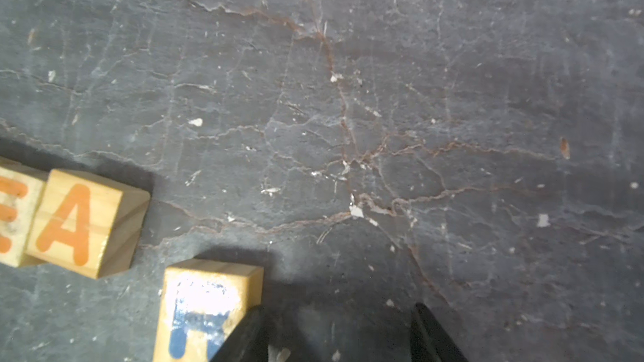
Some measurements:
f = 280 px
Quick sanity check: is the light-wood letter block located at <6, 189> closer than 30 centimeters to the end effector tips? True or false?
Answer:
true
